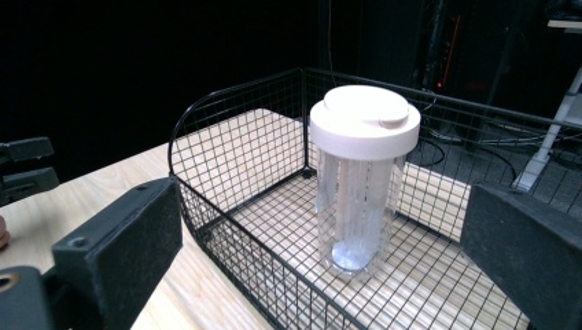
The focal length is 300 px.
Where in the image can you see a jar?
x=360, y=180
